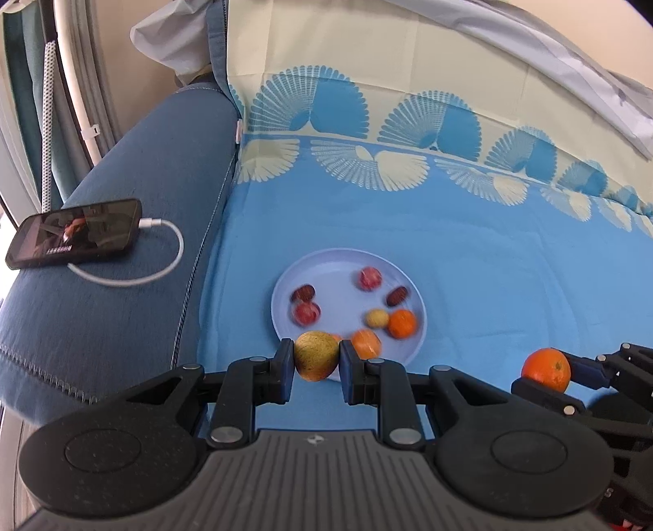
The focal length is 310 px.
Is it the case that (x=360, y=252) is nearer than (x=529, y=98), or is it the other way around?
(x=360, y=252)

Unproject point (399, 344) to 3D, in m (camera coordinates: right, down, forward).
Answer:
(0.104, 0.092, 0.369)

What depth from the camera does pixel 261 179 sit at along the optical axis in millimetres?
586

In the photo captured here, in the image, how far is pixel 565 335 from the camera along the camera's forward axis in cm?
38.1

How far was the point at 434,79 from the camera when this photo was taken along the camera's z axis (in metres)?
0.547

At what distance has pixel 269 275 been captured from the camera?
0.430m

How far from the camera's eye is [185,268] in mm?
350

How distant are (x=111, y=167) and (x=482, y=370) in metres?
0.566

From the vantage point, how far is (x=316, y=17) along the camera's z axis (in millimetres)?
463

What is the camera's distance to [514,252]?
1.646 ft

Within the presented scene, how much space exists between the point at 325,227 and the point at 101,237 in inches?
13.94

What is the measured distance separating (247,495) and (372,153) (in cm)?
70.3

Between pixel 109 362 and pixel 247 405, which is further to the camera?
pixel 109 362

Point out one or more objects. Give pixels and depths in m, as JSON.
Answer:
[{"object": "light blue plate", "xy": [327, 266], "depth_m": 0.435}, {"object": "blue armrest", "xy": [123, 311], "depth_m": 0.227}, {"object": "yellow-green pear", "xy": [316, 354], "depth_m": 0.133}, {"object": "blue patterned sheet", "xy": [469, 253], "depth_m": 0.491}, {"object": "phone", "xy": [74, 233], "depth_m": 0.225}]

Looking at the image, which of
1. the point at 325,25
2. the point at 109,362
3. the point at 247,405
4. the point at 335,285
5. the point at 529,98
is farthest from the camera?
the point at 529,98

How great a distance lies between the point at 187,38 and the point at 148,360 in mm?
652

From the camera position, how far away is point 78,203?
26.5cm

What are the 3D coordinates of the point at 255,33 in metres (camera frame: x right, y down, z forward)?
(-0.131, -0.499, 0.479)
